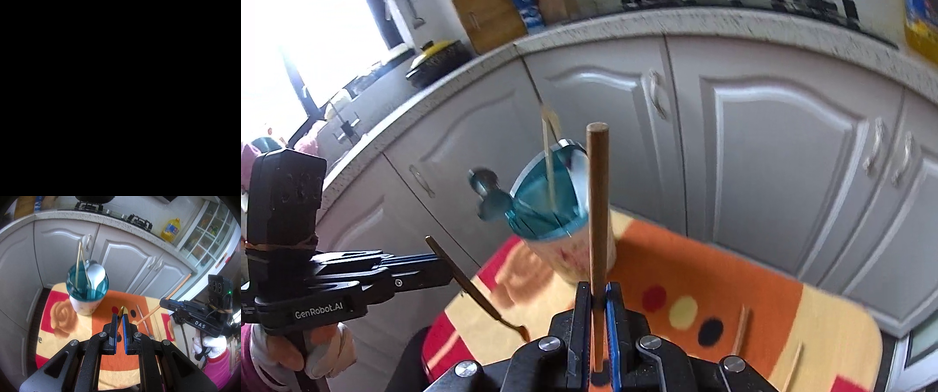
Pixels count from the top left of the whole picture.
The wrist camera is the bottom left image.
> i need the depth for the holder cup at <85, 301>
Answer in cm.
21.3 cm
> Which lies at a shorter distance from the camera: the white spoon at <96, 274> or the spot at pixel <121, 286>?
the white spoon at <96, 274>
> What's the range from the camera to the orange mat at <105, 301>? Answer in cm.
37.0 cm
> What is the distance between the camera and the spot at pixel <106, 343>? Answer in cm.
7.4 cm
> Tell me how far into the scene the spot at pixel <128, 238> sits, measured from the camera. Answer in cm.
46.5 cm
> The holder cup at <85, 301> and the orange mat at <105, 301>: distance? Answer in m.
0.159 m
